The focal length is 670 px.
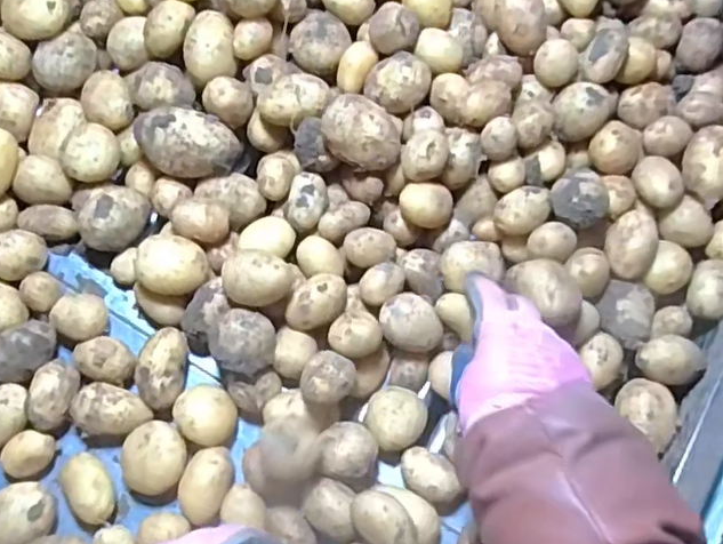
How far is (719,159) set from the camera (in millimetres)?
554

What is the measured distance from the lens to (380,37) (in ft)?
1.85

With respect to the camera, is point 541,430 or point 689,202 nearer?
point 541,430

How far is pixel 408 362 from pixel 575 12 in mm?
338

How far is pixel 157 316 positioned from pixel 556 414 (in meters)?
0.33

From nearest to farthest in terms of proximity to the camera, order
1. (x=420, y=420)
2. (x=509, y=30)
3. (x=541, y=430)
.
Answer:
(x=541, y=430)
(x=420, y=420)
(x=509, y=30)

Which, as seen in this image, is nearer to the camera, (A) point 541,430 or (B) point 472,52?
(A) point 541,430

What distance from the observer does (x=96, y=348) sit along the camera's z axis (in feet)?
1.72

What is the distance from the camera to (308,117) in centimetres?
54.3

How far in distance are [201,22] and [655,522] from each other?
50.4cm

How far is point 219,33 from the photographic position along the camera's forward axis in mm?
573

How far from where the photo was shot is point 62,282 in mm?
580

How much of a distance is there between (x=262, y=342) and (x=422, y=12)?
307 millimetres

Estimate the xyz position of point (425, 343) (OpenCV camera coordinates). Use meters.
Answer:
(0.049, 0.055, 0.511)

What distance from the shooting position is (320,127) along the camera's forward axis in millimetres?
534

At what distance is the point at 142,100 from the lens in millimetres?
571

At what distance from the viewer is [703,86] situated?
2.029ft

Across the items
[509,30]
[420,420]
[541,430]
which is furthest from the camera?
[509,30]

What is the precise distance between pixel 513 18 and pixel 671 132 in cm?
16.5

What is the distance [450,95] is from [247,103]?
0.17 meters

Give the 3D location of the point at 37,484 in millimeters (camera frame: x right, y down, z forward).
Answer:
(-242, 158, 497)

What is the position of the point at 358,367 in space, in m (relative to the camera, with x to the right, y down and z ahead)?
(-0.003, 0.075, 0.524)

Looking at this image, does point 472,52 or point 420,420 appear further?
point 472,52
